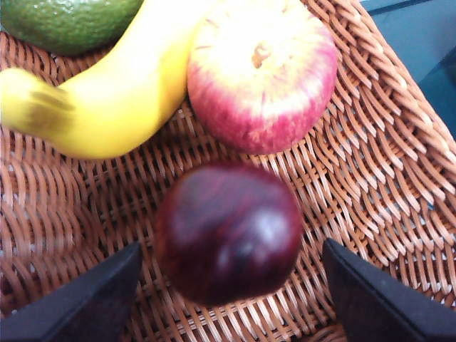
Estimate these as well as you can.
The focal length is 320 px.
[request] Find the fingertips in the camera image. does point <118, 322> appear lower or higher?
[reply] Lower.
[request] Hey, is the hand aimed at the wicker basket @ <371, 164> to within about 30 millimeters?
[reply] No.
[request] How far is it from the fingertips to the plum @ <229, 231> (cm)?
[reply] ~1.5 centimeters.
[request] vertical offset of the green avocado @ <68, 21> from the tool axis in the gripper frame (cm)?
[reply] Up: 8.4 centimeters.
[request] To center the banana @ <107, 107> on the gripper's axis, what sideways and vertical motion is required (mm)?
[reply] Left: 50 millimeters, up: 50 millimeters.
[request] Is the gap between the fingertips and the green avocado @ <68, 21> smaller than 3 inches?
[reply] No.
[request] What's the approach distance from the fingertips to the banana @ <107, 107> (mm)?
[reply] ~23 millimeters.
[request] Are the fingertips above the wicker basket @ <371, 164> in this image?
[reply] No.
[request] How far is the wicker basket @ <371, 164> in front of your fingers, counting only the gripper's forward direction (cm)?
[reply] ~5.0 centimeters.
